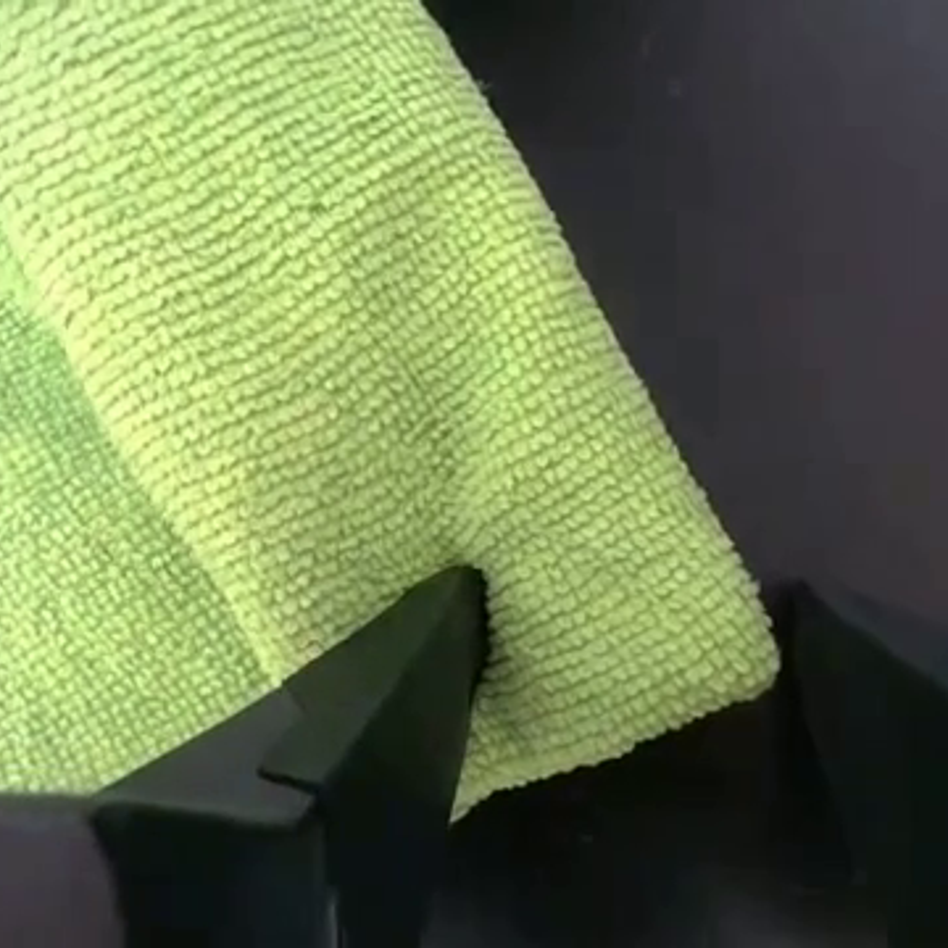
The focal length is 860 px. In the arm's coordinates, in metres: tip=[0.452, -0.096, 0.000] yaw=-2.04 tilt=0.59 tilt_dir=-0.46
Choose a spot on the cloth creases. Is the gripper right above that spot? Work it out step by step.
Cloth creases: at (454, 496)
Going straight down, the gripper lands at: (636, 631)
Gap right in the picture ≈ -0.022 m
Gap up in the picture ≈ 0.015 m
Picture right, in the arm's axes = (cos(yaw), sin(yaw)) = (cos(-2.04), sin(-2.04)) = (-0.452, -0.892)
Picture up, in the arm's axes = (-sin(yaw), cos(yaw)) = (0.892, -0.452)
Move = gap right × picture right + gap up × picture up = -0.022 × (-0.452, -0.892) + 0.015 × (0.892, -0.452) = (0.023, 0.013) m
Goal = tip + move = (0.452, -0.096) + (0.023, 0.013) = (0.475, -0.083) m
Length of the move = √(0.023² + 0.013²) = 0.026 m
Lined up (within 0.02 m)? 0.026 ≥ 0.02, so no
